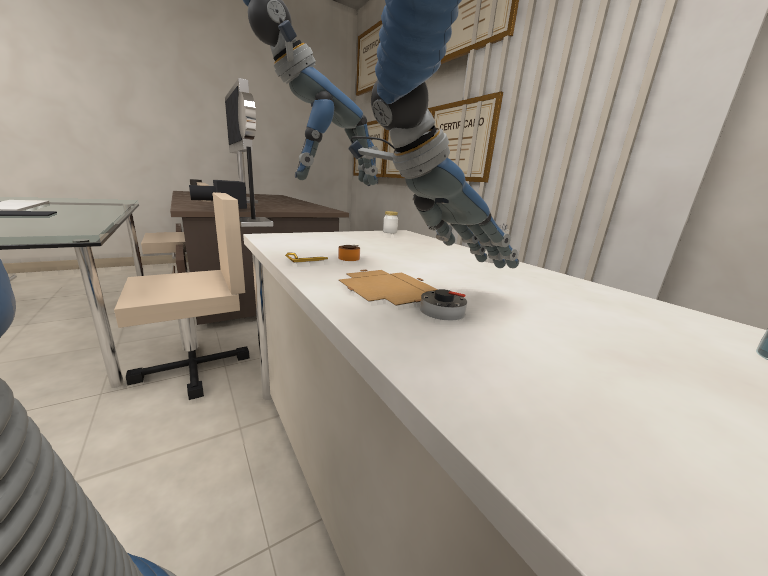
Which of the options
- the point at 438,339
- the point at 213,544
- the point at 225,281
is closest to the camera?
the point at 438,339

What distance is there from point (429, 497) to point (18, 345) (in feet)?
8.01

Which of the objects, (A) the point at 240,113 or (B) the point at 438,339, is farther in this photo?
(A) the point at 240,113

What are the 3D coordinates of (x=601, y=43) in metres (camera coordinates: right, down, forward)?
(1.080, -1.214, 1.528)

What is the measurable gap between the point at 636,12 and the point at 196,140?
354.4 cm

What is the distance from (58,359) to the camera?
160.9 centimetres

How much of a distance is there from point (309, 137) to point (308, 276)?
1.036ft

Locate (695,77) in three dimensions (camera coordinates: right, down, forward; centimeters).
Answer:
(128.7, -87.0, 127.2)

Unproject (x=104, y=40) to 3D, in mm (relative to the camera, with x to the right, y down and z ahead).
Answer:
(-2375, -2103, 2615)

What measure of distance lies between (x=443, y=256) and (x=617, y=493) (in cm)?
87.7

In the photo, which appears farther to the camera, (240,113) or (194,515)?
(240,113)

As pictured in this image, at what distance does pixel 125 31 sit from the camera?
104.85 inches

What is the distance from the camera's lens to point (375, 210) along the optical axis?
376.0 cm

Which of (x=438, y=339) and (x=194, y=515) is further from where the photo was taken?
(x=194, y=515)

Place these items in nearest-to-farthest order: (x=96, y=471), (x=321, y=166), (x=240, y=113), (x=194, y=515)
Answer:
(x=194, y=515) → (x=96, y=471) → (x=240, y=113) → (x=321, y=166)

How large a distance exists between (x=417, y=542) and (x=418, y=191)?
550mm

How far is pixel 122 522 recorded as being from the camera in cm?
90.2

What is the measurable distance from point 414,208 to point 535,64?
5.005ft

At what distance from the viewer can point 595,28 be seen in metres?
1.52

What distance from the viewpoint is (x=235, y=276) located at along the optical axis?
4.560 ft

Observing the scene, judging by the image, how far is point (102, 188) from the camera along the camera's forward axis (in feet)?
9.49

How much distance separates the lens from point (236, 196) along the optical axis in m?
1.92

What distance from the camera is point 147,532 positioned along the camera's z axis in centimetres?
88.2
